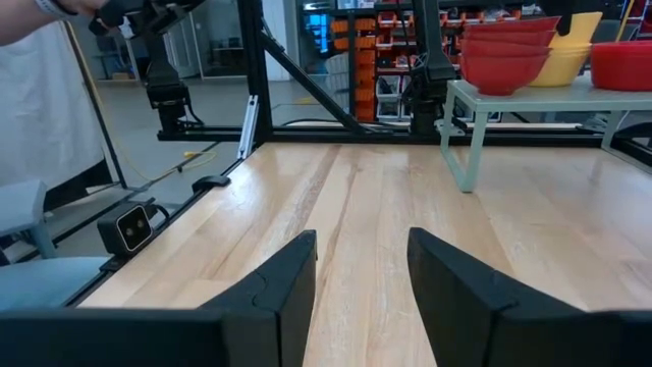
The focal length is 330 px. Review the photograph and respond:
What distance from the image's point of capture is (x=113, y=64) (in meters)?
4.376

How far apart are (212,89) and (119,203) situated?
109.31 inches

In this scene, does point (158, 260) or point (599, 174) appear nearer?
point (158, 260)

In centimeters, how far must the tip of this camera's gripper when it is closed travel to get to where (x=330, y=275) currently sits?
24.1

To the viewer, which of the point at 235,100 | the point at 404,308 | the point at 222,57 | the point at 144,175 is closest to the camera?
the point at 404,308

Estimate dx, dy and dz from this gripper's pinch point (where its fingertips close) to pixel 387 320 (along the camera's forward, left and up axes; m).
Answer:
(0.173, -0.042, -0.098)

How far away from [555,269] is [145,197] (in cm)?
291.0

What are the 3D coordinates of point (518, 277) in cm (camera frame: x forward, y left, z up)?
(32.1, -18.8, -9.1)

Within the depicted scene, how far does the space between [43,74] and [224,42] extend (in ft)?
10.396

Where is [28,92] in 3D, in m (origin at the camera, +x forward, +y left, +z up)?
(1.843, 1.694, 0.529)

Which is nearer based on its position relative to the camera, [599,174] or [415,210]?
[415,210]

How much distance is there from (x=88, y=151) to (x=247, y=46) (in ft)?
7.565

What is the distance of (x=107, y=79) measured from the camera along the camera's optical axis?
14.484 ft

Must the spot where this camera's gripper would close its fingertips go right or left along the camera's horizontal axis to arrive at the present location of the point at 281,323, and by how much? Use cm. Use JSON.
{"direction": "left", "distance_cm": 1.9}

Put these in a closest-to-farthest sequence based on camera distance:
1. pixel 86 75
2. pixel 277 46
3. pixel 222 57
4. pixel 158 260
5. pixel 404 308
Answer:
pixel 404 308 → pixel 158 260 → pixel 277 46 → pixel 86 75 → pixel 222 57

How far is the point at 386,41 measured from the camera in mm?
2423

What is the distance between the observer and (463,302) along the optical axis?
70mm

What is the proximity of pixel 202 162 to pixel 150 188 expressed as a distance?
0.578 m

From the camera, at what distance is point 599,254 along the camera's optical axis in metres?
0.347

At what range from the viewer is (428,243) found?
0.091m

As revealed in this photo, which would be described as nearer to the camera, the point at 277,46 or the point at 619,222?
the point at 619,222

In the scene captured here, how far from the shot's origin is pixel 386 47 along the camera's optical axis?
7.955ft

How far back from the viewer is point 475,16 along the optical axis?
1.916 meters

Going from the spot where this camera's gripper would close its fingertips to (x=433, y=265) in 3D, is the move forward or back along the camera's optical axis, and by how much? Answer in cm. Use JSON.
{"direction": "back", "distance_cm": 2.6}

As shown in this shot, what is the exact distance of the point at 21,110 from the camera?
1.837 metres

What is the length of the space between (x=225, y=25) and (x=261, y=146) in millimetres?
4642

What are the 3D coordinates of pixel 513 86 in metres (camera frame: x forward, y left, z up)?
(0.462, -0.265, 0.141)
